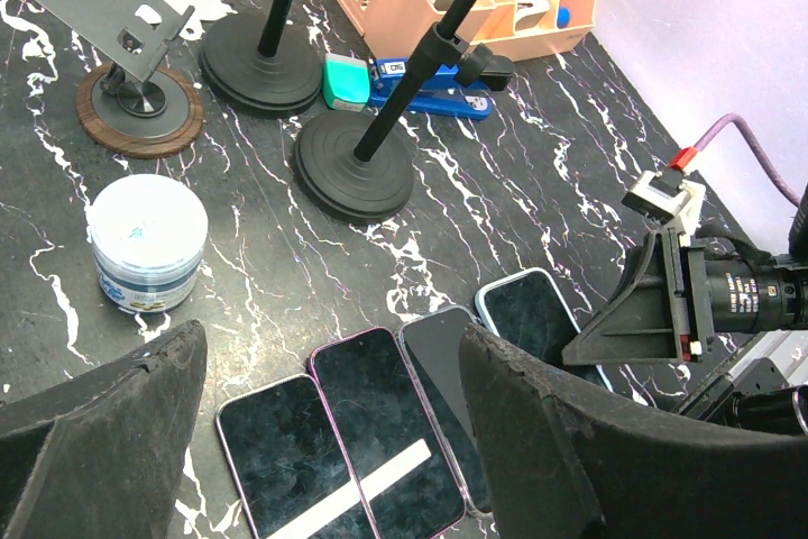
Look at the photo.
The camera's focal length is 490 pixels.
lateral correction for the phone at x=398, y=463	right
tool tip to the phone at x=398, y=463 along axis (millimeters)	31
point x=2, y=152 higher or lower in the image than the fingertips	higher
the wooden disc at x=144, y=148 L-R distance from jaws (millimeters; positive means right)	-145
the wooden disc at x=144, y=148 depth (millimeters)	364
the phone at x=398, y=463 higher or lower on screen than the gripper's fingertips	lower
